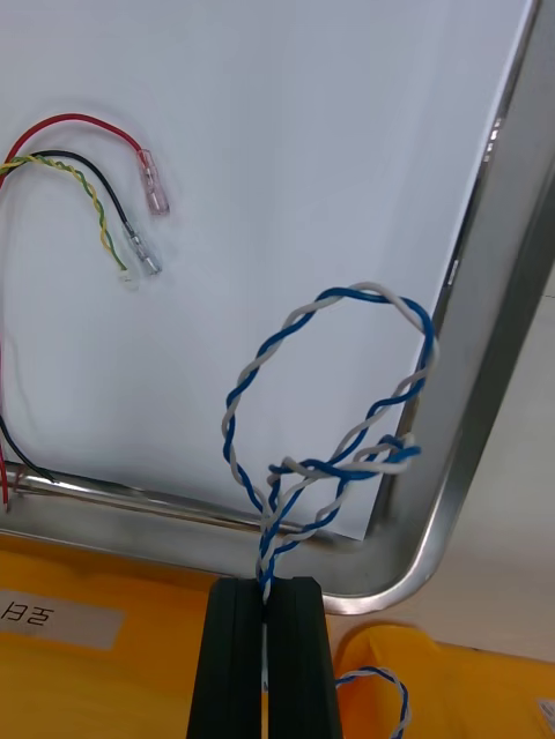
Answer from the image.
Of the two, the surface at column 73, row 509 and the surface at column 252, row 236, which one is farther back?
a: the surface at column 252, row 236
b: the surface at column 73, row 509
b
